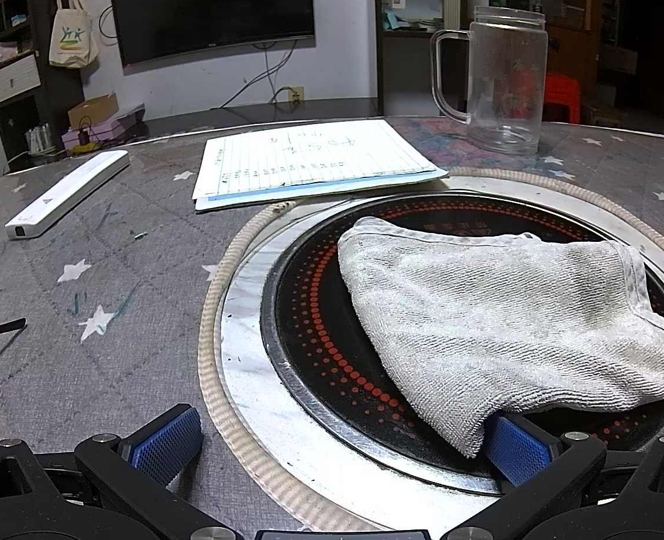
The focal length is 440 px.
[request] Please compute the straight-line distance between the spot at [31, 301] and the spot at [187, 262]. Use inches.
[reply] It's about 4.1 inches.
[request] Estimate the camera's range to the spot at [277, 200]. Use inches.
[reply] Somewhere near 11.8 inches.
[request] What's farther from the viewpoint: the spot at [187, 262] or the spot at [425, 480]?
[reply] That's the spot at [187, 262].
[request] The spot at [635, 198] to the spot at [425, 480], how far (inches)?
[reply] About 12.2 inches apart.
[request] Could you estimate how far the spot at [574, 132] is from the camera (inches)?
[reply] It's about 17.9 inches away.
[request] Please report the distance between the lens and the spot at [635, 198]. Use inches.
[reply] The camera is 11.8 inches from the spot at [635, 198].
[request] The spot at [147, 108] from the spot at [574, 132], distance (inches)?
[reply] About 86.7 inches.
